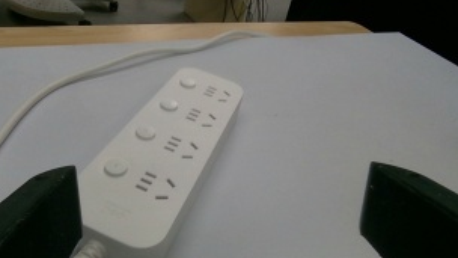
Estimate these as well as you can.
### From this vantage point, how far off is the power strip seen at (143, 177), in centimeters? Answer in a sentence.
The power strip seen at (143, 177) sits 21.2 cm from the camera.

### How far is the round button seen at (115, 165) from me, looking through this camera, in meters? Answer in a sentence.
Along the camera's viewing axis, the round button seen at (115, 165) is 0.212 m out.

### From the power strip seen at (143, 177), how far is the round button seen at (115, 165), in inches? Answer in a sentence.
In the real scene, the power strip seen at (143, 177) and the round button seen at (115, 165) are separated by 0.8 in, point to point.

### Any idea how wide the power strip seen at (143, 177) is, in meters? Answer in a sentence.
A gripper closing on the power strip seen at (143, 177) needs an opening of about 0.068 m.

